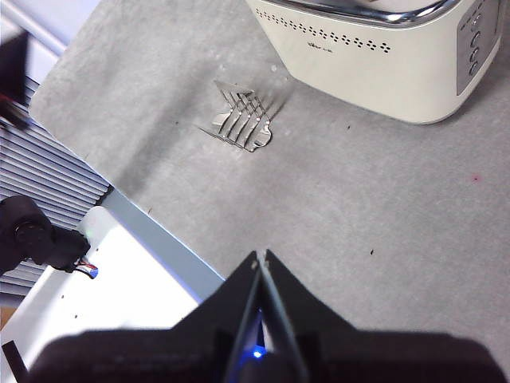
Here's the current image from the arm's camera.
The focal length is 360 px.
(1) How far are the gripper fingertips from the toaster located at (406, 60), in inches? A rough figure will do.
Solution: From the fingertips, the distance to the toaster located at (406, 60) comes to 11 inches.
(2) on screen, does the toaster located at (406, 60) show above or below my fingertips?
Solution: In the picture, the toaster located at (406, 60) is above the fingertips.
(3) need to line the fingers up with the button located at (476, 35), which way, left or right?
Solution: For alignment with the button located at (476, 35), the direction of travel is right.
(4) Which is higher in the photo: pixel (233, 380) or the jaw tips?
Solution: The jaw tips are higher in the photo.
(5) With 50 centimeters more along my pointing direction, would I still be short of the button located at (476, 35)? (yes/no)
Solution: No
